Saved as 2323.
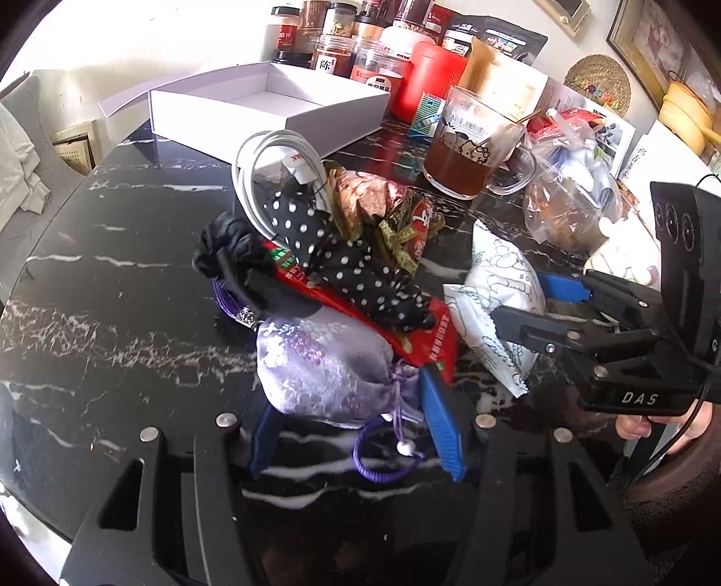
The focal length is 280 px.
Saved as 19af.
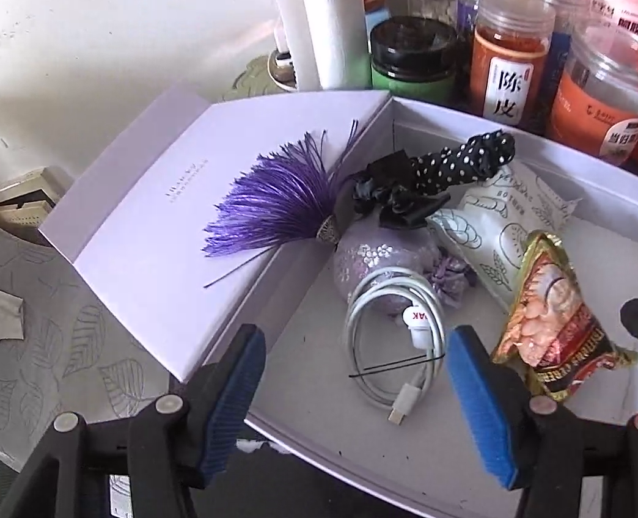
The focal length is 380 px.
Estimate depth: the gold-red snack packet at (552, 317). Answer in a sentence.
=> The distance from the camera to the gold-red snack packet at (552, 317) comes out to 15.0 centimeters.
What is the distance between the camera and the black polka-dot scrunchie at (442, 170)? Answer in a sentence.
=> In camera coordinates, the black polka-dot scrunchie at (442, 170) has a depth of 22.1 centimeters.
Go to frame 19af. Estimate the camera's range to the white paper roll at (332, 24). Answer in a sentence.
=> The distance between the lens and the white paper roll at (332, 24) is 24.9 centimeters.
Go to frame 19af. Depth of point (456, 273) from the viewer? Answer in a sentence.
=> In camera coordinates, point (456, 273) has a depth of 20.3 centimeters.
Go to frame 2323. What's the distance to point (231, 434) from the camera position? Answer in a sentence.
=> The estimated depth of point (231, 434) from the camera is 6.5 centimeters.
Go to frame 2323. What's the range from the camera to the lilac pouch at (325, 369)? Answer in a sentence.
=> Along the camera's viewing axis, the lilac pouch at (325, 369) is 8.9 centimeters out.
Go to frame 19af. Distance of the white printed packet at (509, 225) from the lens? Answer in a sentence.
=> The white printed packet at (509, 225) is at a depth of 18.8 centimeters.
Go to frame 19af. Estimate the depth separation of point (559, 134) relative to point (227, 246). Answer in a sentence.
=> Point (559, 134) is more remote from the camera than point (227, 246) by 4.2 centimeters.
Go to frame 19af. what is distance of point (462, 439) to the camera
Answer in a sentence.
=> Point (462, 439) has a depth from the camera of 17.8 centimeters.
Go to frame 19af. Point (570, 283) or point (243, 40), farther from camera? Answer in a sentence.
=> Between point (570, 283) and point (243, 40), the greater distance from the camera belongs to point (243, 40).
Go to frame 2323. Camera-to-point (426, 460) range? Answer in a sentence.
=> The distance between the lens and point (426, 460) is 12.0 centimeters.
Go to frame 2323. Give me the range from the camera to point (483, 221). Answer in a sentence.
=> The distance between the lens and point (483, 221) is 26.8 centimeters.
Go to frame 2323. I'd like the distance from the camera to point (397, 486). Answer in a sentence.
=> Measured from the camera, point (397, 486) is 10.9 centimeters away.
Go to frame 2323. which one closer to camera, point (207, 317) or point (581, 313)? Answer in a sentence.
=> Of point (581, 313) and point (207, 317), the one nearer the lens is point (207, 317).
